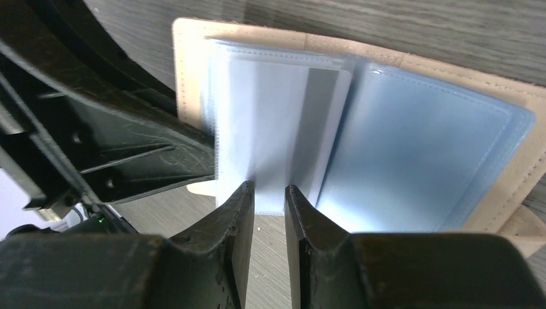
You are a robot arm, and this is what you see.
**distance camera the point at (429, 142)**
Estimated at 111 mm.

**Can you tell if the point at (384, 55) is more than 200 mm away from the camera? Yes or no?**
no

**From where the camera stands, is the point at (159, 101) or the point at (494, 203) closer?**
The closer one is the point at (494, 203).

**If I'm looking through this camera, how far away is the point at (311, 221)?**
88 mm or so.

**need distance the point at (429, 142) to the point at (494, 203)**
Estimated: 33 mm.

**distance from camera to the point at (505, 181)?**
Around 103 mm.

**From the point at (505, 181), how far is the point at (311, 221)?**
Somewhere around 77 mm.

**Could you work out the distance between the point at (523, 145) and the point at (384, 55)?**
My estimate is 59 mm.

